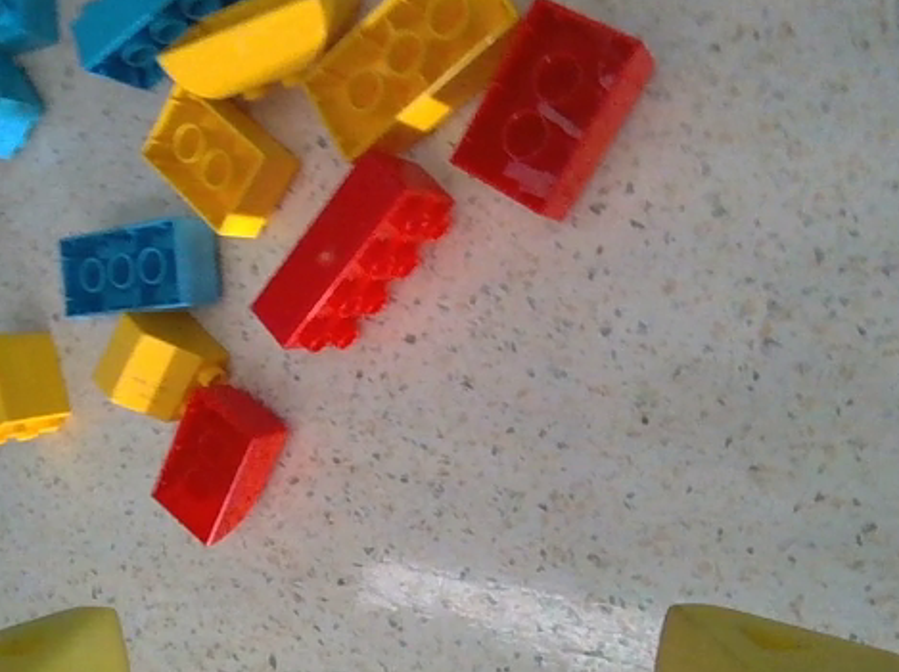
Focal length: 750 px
**Question:** Rotate the picture so its left edge becomes the top. Is the small red lego at column 229, row 443 now below or above the yellow brick at column 6, row 378?
**Answer:** Below

**Question:** Splitting the image down the middle and listing items per half, on which half's list, right or left, does the small red lego at column 229, row 443 appear?
**Answer:** Left

